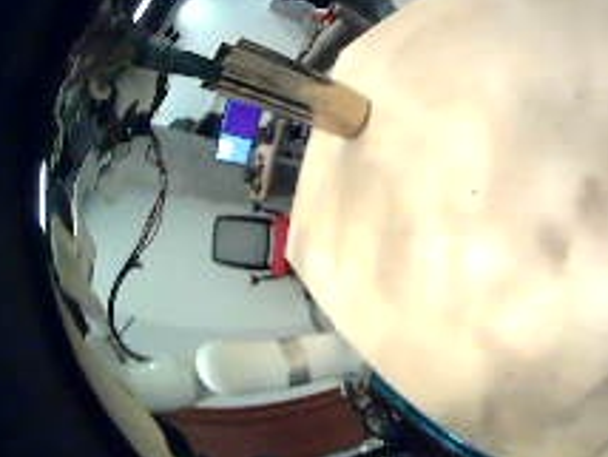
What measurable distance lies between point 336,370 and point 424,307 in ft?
0.87

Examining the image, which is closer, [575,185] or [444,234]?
[575,185]

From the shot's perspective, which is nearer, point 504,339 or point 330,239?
point 504,339

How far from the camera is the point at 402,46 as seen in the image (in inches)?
12.18

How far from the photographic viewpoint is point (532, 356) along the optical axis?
0.318 ft

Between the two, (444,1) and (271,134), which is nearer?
(444,1)

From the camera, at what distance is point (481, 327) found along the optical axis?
150 mm

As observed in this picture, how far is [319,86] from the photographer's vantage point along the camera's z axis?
1.124 ft

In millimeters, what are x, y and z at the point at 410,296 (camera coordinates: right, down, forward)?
(124, 91, 245)

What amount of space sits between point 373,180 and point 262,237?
177.8 centimetres

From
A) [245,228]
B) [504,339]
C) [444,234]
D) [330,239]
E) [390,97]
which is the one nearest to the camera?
[504,339]

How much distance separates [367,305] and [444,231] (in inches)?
7.36

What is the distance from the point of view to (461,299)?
174 mm

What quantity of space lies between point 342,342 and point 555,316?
40.0 cm

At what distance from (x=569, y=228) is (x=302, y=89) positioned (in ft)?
1.37

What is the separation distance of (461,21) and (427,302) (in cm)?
42.9

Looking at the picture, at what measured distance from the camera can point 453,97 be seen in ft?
0.62

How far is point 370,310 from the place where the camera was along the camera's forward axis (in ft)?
1.07

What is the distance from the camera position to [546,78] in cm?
7.4

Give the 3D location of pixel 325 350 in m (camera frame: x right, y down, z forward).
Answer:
(0.020, 0.236, 0.412)

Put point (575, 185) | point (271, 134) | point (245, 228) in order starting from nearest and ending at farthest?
point (575, 185) → point (271, 134) → point (245, 228)

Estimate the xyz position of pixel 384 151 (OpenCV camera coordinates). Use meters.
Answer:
(0.123, -0.125, 0.318)

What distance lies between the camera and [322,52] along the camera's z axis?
8.404ft
